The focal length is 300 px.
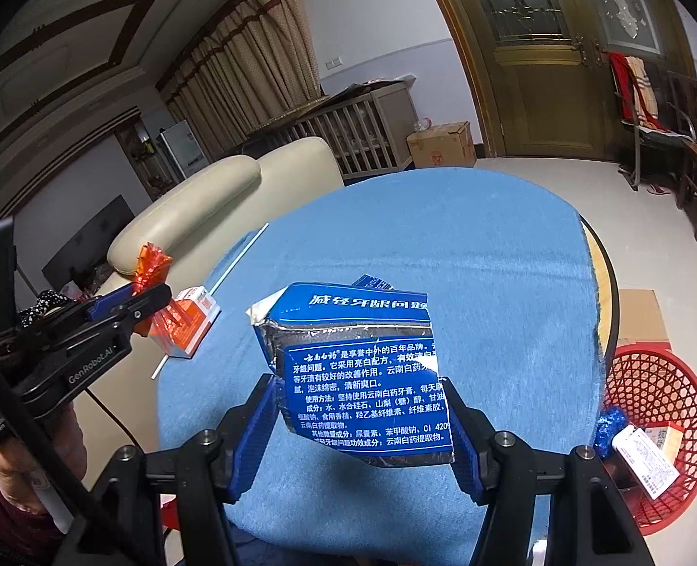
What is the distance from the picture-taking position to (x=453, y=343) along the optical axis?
0.304 meters

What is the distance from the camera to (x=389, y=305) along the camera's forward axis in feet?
0.365

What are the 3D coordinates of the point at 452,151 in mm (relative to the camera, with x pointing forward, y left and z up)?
(1987, -785, 1010)

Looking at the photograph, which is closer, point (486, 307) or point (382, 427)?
point (382, 427)

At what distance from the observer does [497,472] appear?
59 millimetres

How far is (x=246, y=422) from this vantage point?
8.0cm

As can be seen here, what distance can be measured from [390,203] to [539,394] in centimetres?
52.2

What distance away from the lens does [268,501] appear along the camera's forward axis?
0.227m

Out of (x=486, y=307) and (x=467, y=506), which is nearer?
(x=467, y=506)

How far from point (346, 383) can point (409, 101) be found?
2.686 m

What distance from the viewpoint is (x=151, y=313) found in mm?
169

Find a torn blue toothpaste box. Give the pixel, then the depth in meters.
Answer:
(361, 375), 0.096 meters

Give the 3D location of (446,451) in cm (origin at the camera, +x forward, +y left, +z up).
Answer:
(7.9, -3.1, -5.3)

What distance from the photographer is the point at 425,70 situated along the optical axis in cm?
197.3

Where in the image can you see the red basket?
(659,395)

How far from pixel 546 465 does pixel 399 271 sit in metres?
0.389

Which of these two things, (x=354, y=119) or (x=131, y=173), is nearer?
(x=354, y=119)

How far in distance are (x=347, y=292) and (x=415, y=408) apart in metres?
0.054

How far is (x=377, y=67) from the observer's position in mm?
2149
